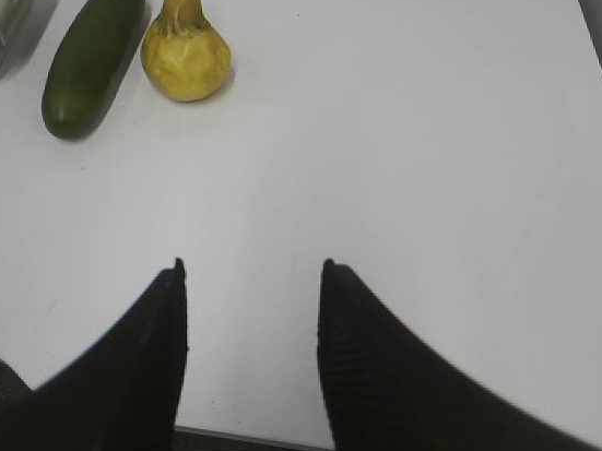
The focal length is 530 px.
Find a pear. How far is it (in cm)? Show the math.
Position in the image: (186, 58)
Endpoints: (160, 10), (207, 96)
Apparent size = sqrt((207 - 160)^2 + (96 - 10)^2) = 98 px
Physical size: about 7.1 cm
Distance from the camera = focal length * physical size / apparent size = 530 * 7.1 / 98 = 38.4 cm
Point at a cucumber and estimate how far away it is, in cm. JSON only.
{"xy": [98, 45], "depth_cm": 42.1}
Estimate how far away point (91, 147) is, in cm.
41.1
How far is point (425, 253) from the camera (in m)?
0.372
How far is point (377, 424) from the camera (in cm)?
7.7
